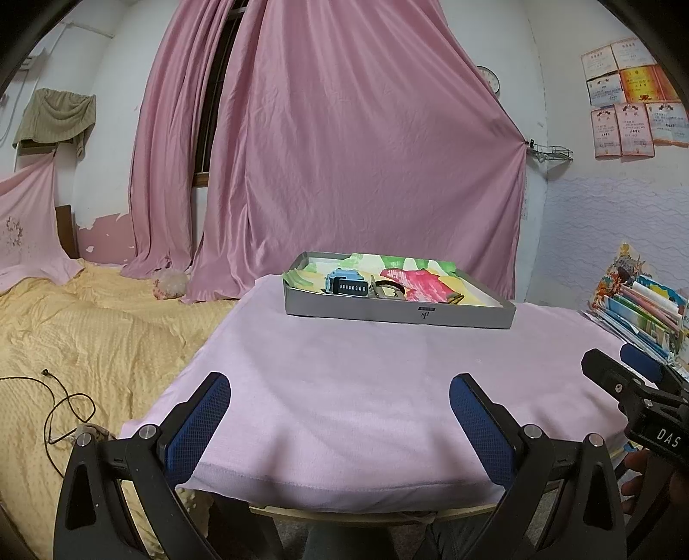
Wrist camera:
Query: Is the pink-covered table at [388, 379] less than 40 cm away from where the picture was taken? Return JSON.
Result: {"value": true}
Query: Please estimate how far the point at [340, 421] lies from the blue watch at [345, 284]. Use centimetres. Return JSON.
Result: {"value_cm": 19.6}
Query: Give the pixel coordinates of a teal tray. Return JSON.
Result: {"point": null}
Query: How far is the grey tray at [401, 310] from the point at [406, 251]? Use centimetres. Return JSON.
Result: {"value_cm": 90.4}
